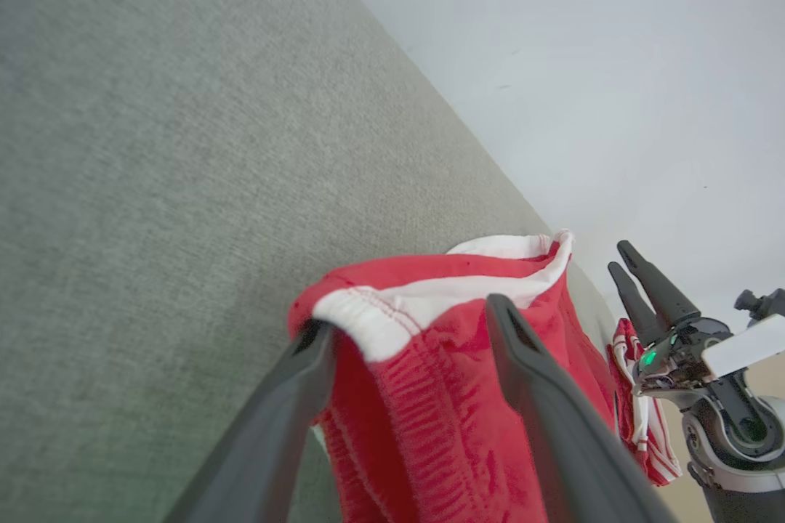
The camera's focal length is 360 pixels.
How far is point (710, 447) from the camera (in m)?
0.24
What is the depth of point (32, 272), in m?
0.08
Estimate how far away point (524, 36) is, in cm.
44.2
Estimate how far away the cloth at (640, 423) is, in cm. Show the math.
Real size: about 16.2 cm
Edges: (614, 336), (660, 485)
Apparent size = sqrt((660 - 614)^2 + (485 - 336)^2) = 156 px
Depth = focal length * real size / apparent size = 360 * 16.2 / 156 = 37.4 cm
